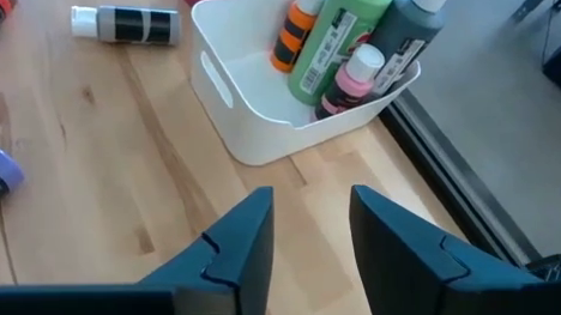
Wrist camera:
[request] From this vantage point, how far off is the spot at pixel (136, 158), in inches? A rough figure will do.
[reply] about 13 inches
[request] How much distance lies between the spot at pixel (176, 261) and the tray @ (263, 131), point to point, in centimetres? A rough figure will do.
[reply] about 24 centimetres
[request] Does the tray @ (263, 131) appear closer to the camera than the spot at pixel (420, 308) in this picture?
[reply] no
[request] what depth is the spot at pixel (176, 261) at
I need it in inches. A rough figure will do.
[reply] about 3 inches
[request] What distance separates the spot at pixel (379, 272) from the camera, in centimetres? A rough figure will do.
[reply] about 9 centimetres
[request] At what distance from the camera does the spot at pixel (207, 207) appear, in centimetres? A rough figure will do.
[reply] about 32 centimetres
